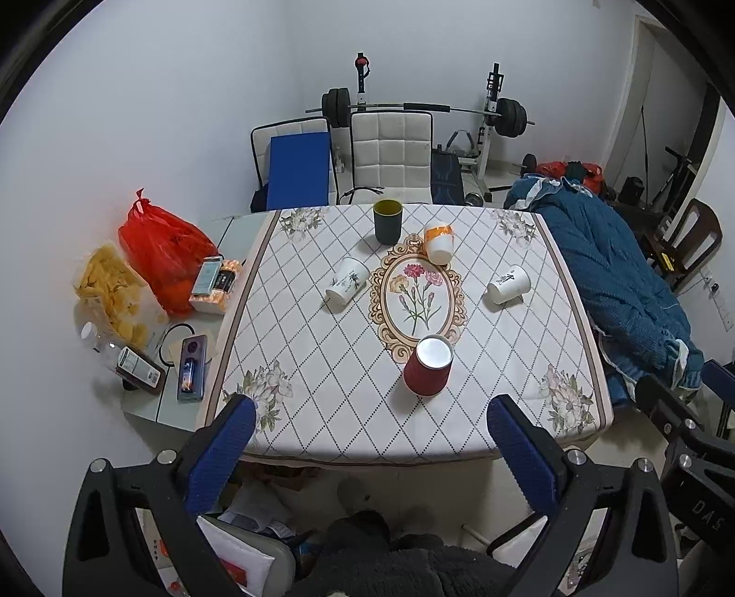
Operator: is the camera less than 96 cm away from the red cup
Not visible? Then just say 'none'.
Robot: yes
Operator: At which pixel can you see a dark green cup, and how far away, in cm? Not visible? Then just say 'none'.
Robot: <387, 222>, 67.8 cm
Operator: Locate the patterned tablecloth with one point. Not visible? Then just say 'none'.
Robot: <321, 369>
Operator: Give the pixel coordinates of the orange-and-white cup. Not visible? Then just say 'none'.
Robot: <438, 243>
